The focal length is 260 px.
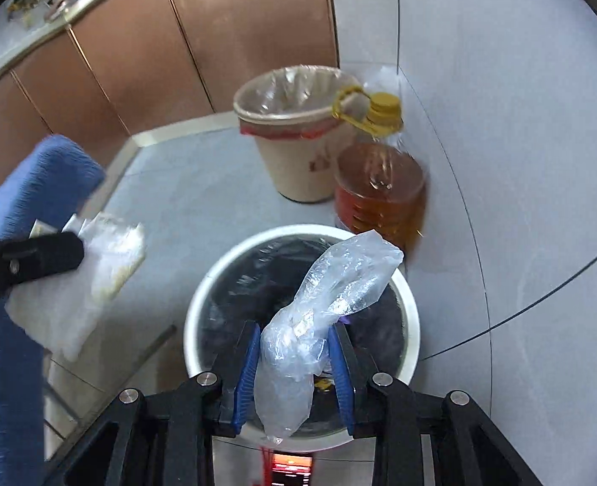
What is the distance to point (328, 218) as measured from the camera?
63.9 centimetres

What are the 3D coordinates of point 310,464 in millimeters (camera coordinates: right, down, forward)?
(25, 396, 347)

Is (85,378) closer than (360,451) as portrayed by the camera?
No

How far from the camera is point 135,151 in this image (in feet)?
3.21

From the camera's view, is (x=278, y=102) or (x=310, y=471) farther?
(x=278, y=102)

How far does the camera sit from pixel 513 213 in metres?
0.16

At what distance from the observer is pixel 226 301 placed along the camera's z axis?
302 mm

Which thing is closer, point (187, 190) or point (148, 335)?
point (148, 335)

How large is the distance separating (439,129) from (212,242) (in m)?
0.57

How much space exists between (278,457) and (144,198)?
0.88 metres

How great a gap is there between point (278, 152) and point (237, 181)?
27.5 centimetres

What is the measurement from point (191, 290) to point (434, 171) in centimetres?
57.0

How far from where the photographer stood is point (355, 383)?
0.07m

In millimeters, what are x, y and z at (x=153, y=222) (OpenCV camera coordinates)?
(-457, -71, 733)

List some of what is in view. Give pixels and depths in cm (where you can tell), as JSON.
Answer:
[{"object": "white tissue", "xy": [114, 258]}, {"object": "white bin", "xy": [211, 279], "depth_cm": 28.9}]

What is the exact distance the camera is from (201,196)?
75.2cm

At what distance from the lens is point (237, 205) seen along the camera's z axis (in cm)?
70.6

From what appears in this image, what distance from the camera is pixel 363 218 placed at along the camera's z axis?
1.400ft
